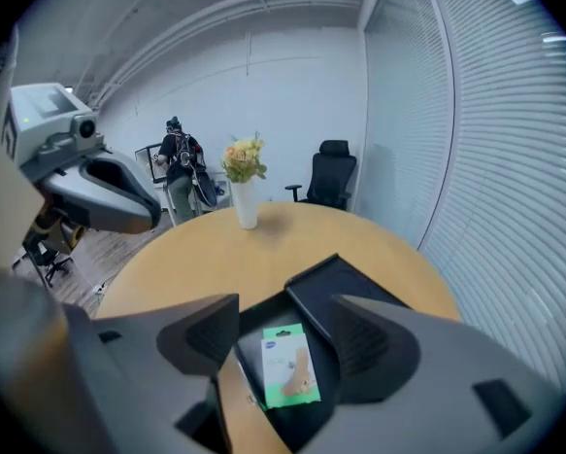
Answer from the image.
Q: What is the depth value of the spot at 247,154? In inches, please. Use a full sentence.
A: In this image, the depth of the spot at 247,154 is roughly 14.4 in.
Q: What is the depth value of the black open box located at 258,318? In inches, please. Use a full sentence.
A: In this image, the depth of the black open box located at 258,318 is roughly 9.2 in.
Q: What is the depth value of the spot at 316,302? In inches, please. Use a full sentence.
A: In this image, the depth of the spot at 316,302 is roughly 8.8 in.
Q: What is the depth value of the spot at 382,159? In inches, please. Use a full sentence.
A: In this image, the depth of the spot at 382,159 is roughly 36.8 in.
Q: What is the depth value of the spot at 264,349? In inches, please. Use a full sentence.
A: In this image, the depth of the spot at 264,349 is roughly 8.0 in.
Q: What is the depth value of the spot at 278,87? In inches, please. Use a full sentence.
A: In this image, the depth of the spot at 278,87 is roughly 52.1 in.
